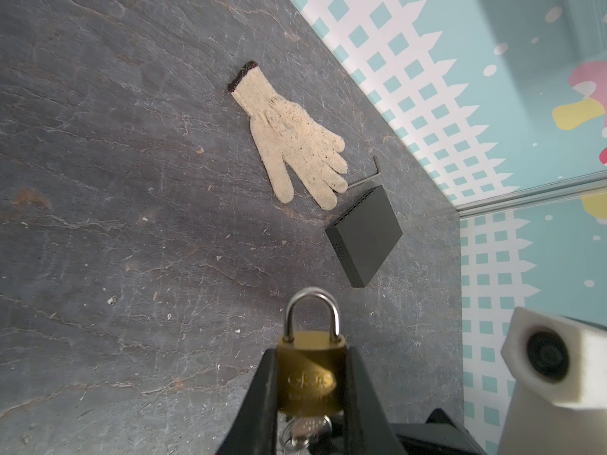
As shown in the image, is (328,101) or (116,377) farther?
(328,101)

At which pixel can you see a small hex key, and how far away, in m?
(374,173), 0.502 m

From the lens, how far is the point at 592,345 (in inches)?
3.98

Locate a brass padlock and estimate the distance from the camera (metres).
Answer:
(310, 378), 0.080 metres

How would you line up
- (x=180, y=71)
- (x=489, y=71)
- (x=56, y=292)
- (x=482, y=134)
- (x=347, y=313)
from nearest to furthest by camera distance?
1. (x=56, y=292)
2. (x=180, y=71)
3. (x=347, y=313)
4. (x=489, y=71)
5. (x=482, y=134)

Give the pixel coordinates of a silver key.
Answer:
[309, 427]

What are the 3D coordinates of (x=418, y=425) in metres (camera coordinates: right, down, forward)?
(0.055, 0.088, 0.123)

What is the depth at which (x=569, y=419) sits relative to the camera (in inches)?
4.32

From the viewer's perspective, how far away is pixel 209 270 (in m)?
0.267

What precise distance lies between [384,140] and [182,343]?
0.514 meters

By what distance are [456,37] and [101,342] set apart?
64.8 centimetres

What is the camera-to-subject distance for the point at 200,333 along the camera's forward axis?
0.826ft

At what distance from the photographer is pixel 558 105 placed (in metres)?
0.500

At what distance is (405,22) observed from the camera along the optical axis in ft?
1.474

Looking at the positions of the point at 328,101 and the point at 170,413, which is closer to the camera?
the point at 170,413

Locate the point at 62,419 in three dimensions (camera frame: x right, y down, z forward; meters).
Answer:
(-0.170, 0.127, 0.186)

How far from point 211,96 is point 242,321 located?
24.8 cm

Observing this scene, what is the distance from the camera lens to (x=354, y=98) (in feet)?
1.656

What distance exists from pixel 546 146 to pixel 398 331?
53.8 centimetres

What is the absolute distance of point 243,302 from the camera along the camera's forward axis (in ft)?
0.935
